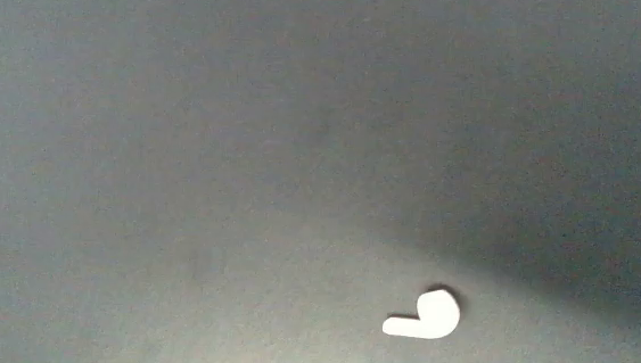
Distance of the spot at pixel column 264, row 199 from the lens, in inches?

I'd estimate 9.6in.

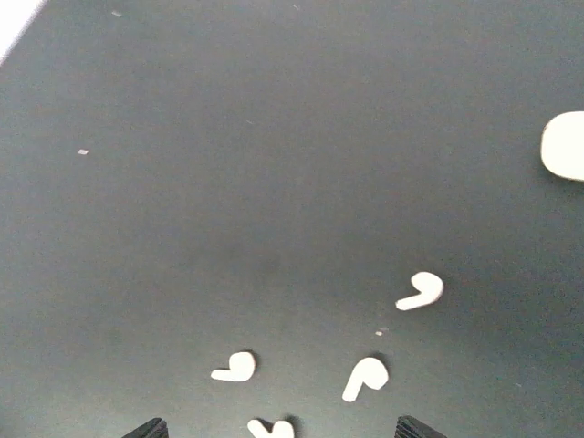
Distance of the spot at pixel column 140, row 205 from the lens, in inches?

I'd estimate 14.6in.

